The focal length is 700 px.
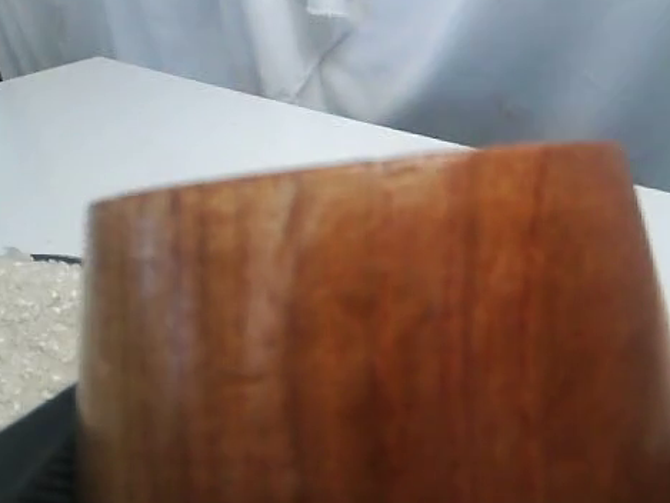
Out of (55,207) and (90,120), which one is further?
(90,120)

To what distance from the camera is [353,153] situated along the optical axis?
17.90 inches

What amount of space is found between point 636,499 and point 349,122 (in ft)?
1.512

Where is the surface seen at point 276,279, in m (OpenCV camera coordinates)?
(-0.006, 0.003, 0.070)

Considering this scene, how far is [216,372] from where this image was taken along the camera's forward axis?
7.1 centimetres

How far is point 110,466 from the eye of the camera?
79mm

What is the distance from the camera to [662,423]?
7.7cm

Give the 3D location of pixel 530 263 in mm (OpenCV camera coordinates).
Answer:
(20, 1, 71)

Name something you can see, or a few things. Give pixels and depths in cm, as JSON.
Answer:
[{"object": "cup", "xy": [387, 393], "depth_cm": 6.8}]

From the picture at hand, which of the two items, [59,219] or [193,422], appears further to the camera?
[59,219]

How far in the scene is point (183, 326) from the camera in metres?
0.073

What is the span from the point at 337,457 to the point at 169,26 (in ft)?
3.781

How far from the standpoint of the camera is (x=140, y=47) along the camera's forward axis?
1.262m

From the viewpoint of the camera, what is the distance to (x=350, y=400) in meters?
0.068

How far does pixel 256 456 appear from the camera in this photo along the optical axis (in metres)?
0.070

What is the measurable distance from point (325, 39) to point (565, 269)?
849mm

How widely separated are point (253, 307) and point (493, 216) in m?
0.026
